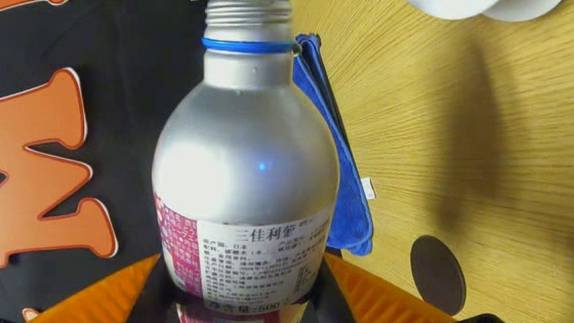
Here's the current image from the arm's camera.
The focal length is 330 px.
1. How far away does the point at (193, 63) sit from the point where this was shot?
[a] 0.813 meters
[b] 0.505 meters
[b]
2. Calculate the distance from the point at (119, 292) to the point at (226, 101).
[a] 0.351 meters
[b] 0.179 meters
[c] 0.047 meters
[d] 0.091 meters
[d]
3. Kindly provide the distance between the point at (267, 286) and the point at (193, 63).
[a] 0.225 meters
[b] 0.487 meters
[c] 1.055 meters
[b]
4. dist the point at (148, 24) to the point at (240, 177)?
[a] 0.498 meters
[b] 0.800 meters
[a]
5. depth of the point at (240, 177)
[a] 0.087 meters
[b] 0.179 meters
[a]
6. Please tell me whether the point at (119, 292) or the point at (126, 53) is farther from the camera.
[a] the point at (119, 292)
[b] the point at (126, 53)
[b]
